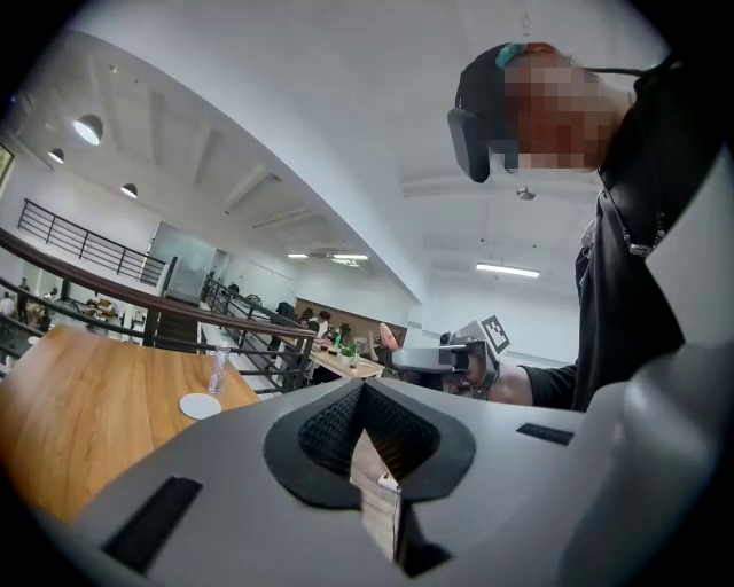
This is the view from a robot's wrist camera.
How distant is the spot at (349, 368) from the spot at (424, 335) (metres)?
2.94 metres
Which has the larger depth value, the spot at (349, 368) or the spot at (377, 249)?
The spot at (377, 249)
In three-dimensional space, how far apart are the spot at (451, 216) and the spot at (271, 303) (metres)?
5.98 metres
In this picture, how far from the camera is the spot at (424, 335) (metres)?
3.94 metres
